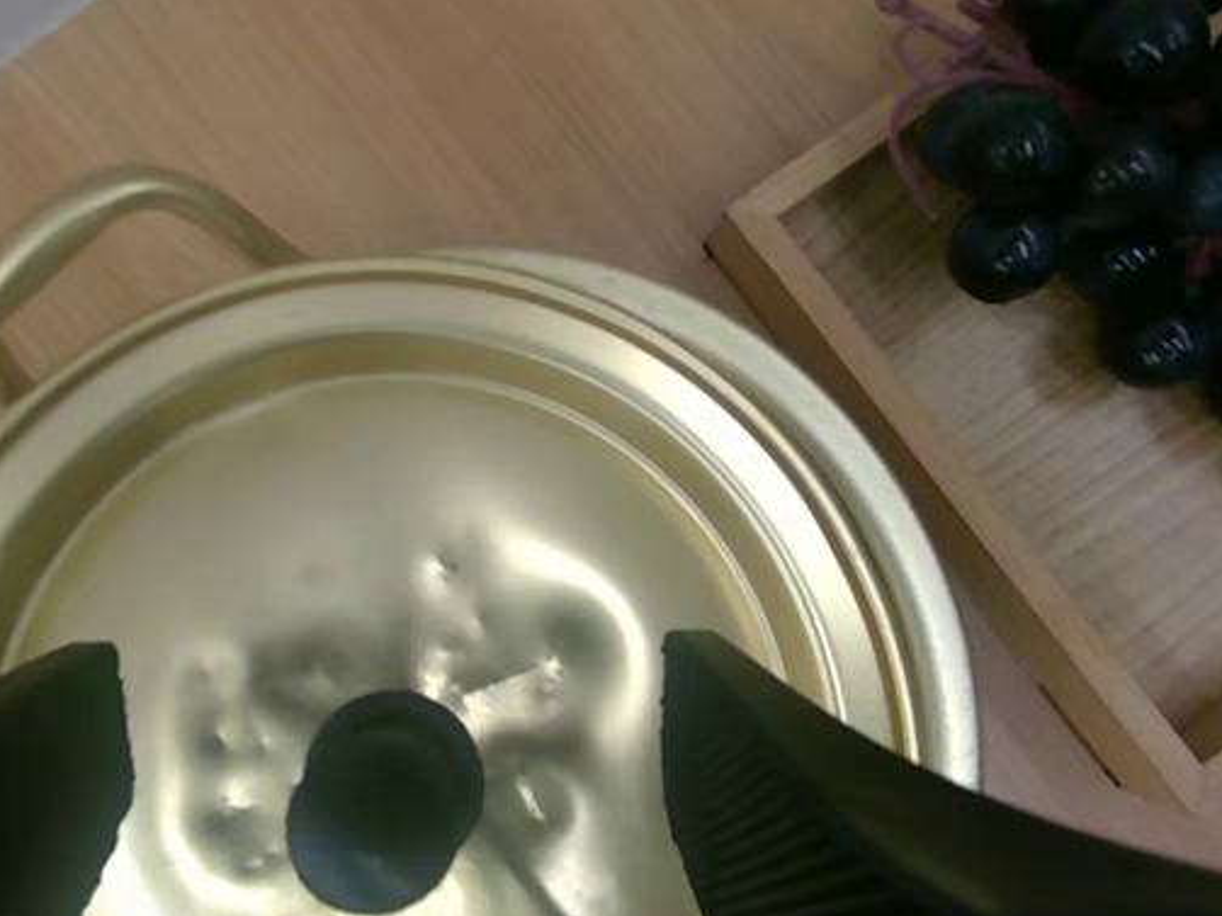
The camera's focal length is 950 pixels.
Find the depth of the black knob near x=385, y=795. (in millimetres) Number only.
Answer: 125
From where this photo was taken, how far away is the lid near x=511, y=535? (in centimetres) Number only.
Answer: 15.8
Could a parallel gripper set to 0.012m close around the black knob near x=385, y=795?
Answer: No
